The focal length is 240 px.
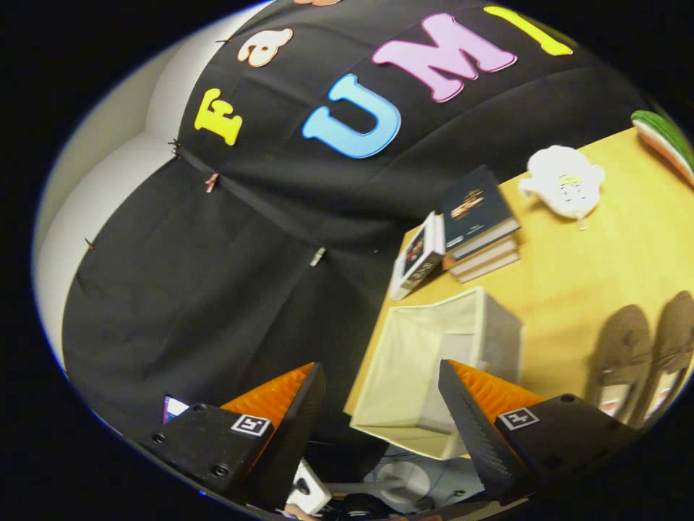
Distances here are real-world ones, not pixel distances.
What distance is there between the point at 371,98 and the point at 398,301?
743 millimetres

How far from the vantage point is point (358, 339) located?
1.035 meters

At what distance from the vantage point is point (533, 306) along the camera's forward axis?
31.8cm

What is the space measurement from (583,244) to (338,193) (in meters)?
0.851

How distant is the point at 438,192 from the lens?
2.531ft

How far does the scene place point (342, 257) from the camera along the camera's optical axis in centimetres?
117.0

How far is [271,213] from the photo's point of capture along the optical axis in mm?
1104

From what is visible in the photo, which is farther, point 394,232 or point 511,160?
point 394,232

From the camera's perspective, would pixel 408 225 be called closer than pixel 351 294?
Yes

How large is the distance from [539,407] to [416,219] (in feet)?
3.006

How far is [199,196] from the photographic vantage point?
1.011m

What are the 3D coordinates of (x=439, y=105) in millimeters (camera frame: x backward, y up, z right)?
(-512, 530, 245)

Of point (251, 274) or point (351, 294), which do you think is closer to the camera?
point (251, 274)

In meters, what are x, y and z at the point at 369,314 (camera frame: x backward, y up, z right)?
(-1.110, -0.297, 0.105)

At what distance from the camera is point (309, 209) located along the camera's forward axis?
3.446 feet

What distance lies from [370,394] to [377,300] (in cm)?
84.8

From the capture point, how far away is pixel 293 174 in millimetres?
920
